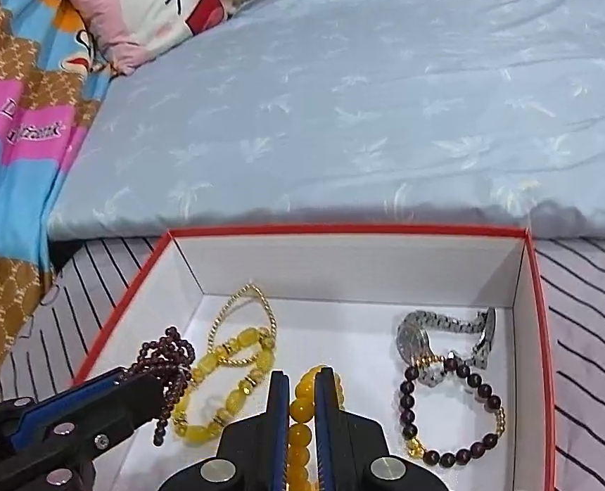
**Question:** What depth does the camera see the surface at (x=376, y=14) at (cm)? Just the number.
**Answer:** 69.8

**Question:** What depth does the camera see the surface at (x=542, y=323) at (cm)? Just the number.
**Answer:** 17.2

**Question:** What depth does the camera see the surface at (x=461, y=182) at (cm)? Just the number.
**Answer:** 30.0

**Question:** What depth does the camera see the silver watch at (x=442, y=330) at (cm)? Just the number.
**Answer:** 25.2

**Question:** What depth does the camera see the surface at (x=61, y=149) at (cm)? Just the number.
**Answer:** 48.3

**Question:** What depth does the camera see the surface at (x=530, y=435) at (cm)? Just the number.
**Answer:** 15.8

